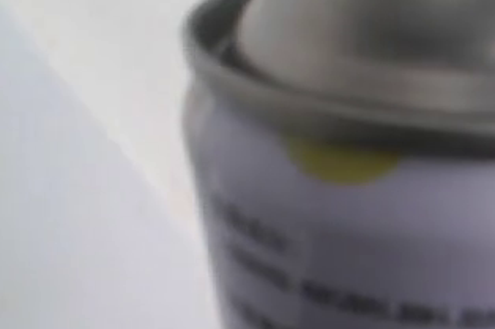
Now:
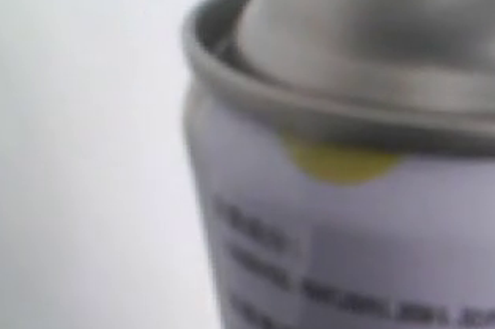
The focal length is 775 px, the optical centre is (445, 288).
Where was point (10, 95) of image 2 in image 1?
out of view
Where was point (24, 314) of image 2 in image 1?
out of view
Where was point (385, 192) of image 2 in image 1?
moved
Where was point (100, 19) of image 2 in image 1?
out of view
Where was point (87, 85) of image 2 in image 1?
out of view
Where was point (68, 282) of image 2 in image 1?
out of view
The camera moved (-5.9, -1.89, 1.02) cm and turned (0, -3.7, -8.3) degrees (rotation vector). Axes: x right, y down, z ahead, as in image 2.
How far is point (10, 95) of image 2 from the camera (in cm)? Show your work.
Match in image 1: out of view, so can't triangulate
Estimated depth ≈ 17.5 cm
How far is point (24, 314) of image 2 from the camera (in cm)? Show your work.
Match in image 1: out of view, so can't triangulate
Estimated depth ≈ 17.3 cm
